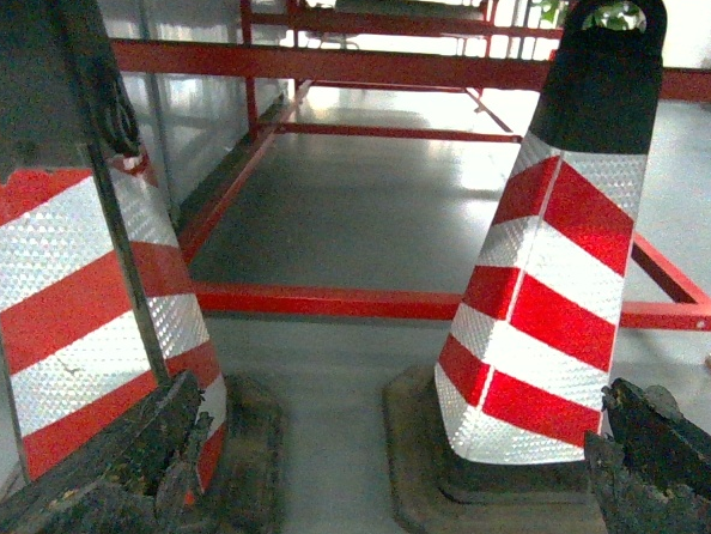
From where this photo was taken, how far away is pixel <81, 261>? Estimated at 433 mm.
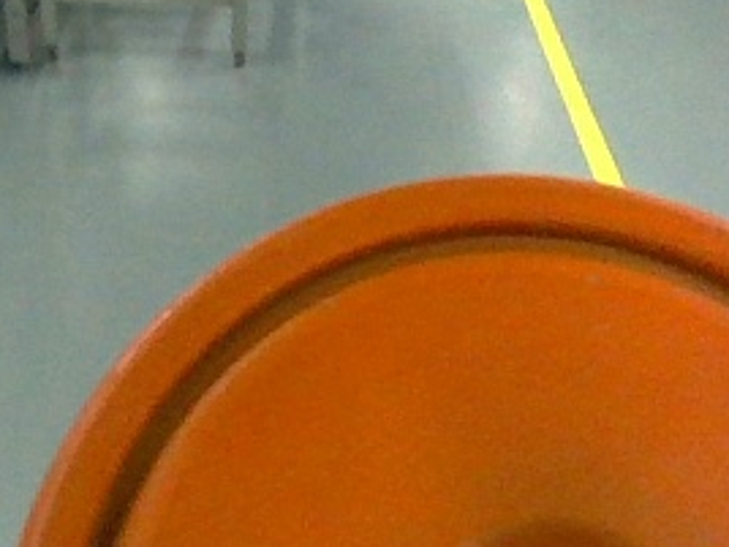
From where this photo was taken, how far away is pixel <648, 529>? Estimated at 81 mm.
